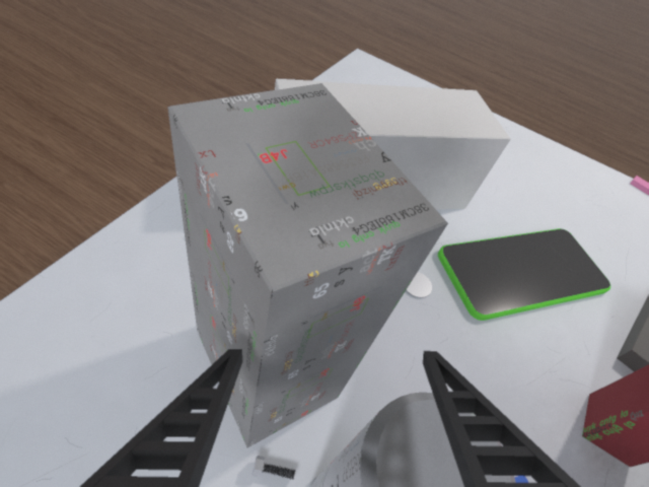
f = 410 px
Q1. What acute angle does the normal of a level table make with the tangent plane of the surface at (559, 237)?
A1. 90 deg.

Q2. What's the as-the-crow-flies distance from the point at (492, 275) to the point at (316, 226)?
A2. 28 cm.

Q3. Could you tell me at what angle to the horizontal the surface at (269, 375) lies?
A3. 90 deg.

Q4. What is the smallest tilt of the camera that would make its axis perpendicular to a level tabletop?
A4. 40 deg.

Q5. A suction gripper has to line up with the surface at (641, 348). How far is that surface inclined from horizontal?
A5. 1 deg.

